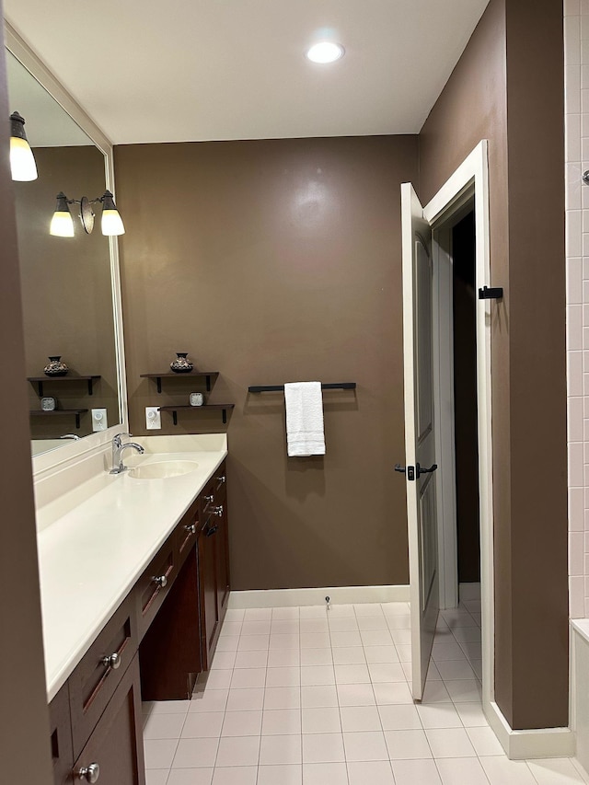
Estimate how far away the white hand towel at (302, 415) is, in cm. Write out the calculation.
Opposite edges: (302, 381), (307, 457)
Real size ≈ 40.4 cm
Apparent size = √((307 - 302)² + (457 - 381)²) = 76 px
Focal length ≈ 610 px
Distance from the camera = focal length × real size / apparent size = 610 × 40.4 / 76 = 324.3 cm
